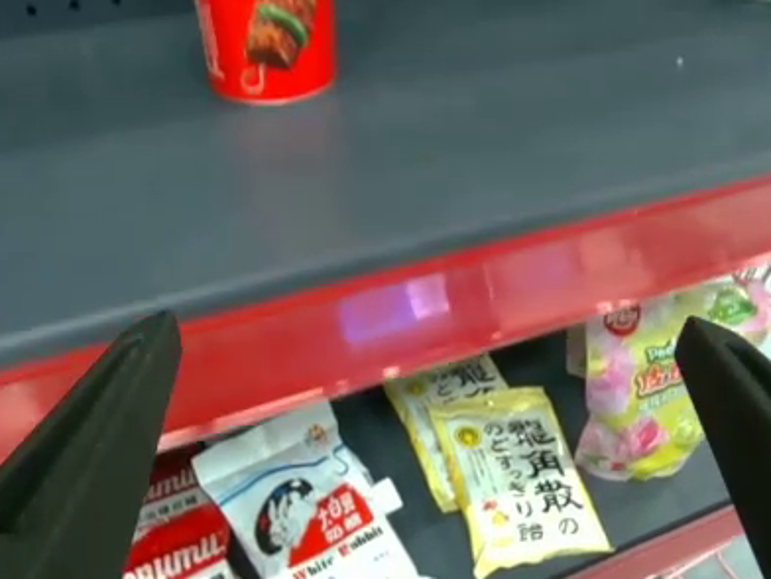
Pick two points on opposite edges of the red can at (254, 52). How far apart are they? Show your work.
True size ≈ 6.4 cm
Endpoints: (205, 52), (333, 52)
Size in pixels = 333 - 205 = 128 px
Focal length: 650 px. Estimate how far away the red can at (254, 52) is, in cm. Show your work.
Distance = focal length · true size / size in pixels = 650 · 6.4 / 128 = 32.5 cm
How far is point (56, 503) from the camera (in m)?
0.083
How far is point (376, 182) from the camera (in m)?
0.271
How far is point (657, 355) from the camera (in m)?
0.574
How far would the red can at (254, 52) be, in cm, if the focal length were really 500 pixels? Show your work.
Distance = focal length · true size / size in pixels = 500 · 6.4 / 128 = 25.0 cm
